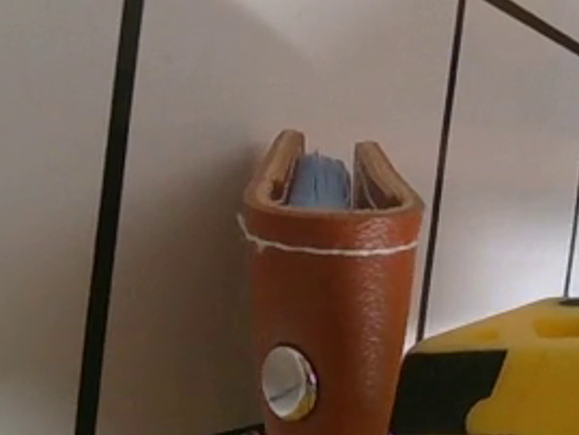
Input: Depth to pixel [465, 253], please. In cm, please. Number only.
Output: 21.9
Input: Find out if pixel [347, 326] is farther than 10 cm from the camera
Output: Nope
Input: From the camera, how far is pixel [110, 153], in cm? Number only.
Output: 12.4
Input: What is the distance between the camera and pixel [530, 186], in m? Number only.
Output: 0.248
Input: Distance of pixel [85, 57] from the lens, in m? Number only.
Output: 0.118
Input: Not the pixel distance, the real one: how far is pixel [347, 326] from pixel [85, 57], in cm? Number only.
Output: 6.7
